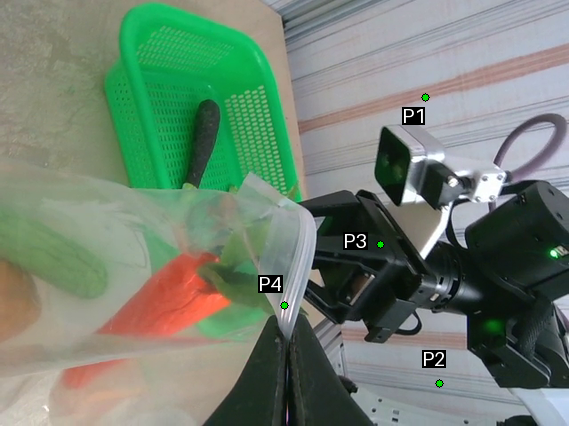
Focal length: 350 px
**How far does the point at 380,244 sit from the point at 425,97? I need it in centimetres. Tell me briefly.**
Estimated: 61.2 cm.

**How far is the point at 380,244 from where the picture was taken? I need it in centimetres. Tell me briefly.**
It's about 21.1 cm away.

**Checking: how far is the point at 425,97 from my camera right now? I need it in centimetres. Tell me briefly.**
71.3 cm, roughly.

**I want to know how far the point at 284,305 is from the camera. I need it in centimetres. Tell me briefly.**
Estimated at 9.4 cm.

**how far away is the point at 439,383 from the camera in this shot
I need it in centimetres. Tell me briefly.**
74.9 cm or so.

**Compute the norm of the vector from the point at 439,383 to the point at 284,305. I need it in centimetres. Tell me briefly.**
About 82.0 cm, straight-line.

